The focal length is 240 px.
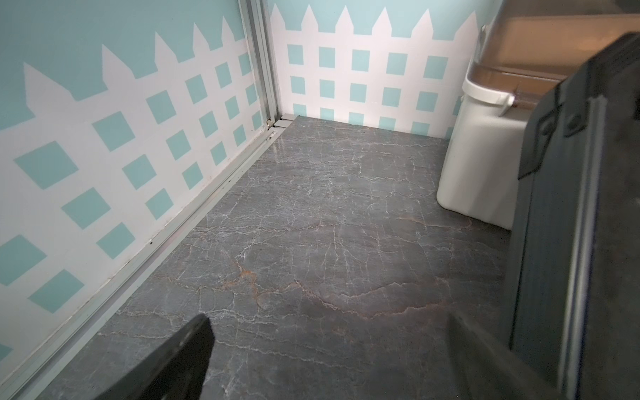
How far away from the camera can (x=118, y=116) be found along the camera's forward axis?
0.249 metres

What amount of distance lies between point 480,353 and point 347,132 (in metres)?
0.364

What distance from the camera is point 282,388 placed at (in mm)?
166

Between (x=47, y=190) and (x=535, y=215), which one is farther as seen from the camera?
(x=47, y=190)

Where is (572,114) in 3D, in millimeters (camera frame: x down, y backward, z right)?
(-32, -90, 101)

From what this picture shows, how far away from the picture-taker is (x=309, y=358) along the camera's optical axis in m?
0.177

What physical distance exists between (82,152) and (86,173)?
19 mm

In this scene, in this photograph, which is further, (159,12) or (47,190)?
(159,12)

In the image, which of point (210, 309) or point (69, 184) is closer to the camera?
point (210, 309)

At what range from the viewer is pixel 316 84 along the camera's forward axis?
0.447 metres

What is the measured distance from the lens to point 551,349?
0.083 m

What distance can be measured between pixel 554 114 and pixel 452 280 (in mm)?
154

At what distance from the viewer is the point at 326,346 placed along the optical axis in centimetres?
18.1

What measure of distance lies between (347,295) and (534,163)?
0.517 ft

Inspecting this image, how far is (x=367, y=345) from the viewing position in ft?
0.593

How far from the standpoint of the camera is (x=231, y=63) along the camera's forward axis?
14.75 inches

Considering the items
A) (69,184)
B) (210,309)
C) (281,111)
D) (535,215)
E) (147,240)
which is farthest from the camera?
(281,111)

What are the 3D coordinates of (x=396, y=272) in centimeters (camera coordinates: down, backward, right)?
(6.3, -22.1, 7.2)

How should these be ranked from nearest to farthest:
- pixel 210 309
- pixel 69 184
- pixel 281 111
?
1. pixel 210 309
2. pixel 69 184
3. pixel 281 111

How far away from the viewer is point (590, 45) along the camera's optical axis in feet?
0.445

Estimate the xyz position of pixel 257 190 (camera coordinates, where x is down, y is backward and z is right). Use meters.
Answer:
(-0.011, -0.308, -0.079)

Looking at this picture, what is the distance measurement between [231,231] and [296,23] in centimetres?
34.0

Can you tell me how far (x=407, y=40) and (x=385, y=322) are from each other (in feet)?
1.213
